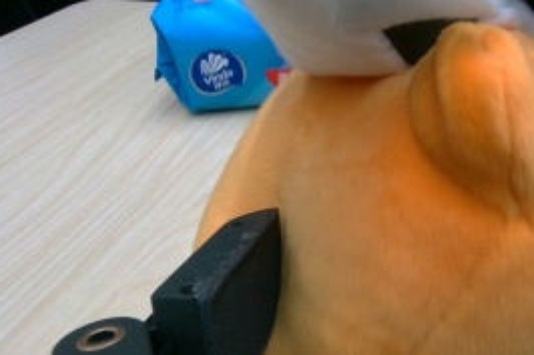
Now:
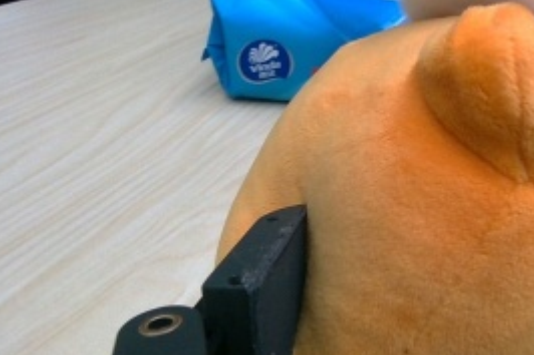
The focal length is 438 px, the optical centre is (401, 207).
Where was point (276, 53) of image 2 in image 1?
[226, 61]
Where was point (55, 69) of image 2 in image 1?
[19, 111]
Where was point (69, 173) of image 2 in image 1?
[43, 213]
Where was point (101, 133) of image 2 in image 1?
[70, 169]
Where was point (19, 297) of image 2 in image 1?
[6, 342]
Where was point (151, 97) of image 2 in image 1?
[115, 124]
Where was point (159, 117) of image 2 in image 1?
[125, 143]
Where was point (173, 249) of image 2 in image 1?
[149, 273]
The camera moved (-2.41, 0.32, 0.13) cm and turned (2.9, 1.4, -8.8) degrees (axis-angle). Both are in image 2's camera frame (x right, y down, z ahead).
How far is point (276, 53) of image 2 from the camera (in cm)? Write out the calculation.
Match in image 1: (226, 61)
Lens distortion: small
Without the rotation = (226, 61) rotated by (-2.9, -1.4, 8.8) degrees = (239, 58)
Parallax in x = 239 - 276 = -37 px
Pixels from centre = 239 - 401 = -162 px
Depth = (focal length · move right - pixels from centre · move ahead) / parallax = (438 · (-2.41) - (-162) · 0.13) / (-37) = (-1055.58 - (-21.06)) / (-37) = -1034.52 / (-37) = 28.0 cm
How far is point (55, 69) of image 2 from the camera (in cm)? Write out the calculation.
Match in image 1: (19, 111)
Lens distortion: small
Without the rotation = (19, 111) rotated by (-2.9, -1.4, 8.8) degrees = (23, 74)
Parallax in x = 23 - 55 = -32 px
Pixels from centre = 23 - 401 = -378 px
Depth = (focal length · move right - pixels from centre · move ahead) / parallax = (438 · (-2.41) - (-378) · 0.13) / (-32) = (-1055.58 - (-49.14)) / (-32) = -1006.44 / (-32) = 31.5 cm
